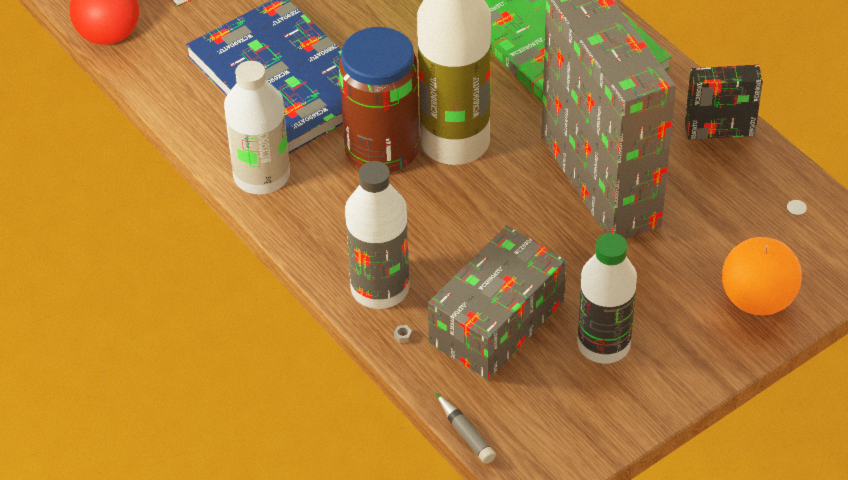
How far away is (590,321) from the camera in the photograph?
2106mm

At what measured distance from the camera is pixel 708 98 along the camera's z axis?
7.528 ft

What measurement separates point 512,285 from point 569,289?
103mm

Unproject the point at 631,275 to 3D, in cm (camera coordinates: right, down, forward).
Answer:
(20.0, 3.4, 207.1)

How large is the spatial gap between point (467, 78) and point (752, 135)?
1.111ft

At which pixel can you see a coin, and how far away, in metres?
(796, 207), 2.274 metres

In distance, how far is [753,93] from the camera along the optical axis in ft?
7.522

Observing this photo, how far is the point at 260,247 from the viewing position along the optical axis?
225.8cm

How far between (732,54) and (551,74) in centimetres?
155.2

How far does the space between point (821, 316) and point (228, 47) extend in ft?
2.399

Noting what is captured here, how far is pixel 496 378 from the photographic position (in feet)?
7.015

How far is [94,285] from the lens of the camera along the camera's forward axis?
3.429m

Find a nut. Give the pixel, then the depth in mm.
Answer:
(403, 330), 2175 mm

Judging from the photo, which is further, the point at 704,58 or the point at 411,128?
the point at 704,58

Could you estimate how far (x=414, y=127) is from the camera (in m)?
2.289

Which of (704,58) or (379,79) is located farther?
(704,58)

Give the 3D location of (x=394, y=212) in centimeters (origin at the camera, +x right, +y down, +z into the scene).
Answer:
(-2.9, -2.7, 210.6)

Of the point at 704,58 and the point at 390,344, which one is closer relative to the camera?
the point at 390,344

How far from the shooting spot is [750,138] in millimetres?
2343
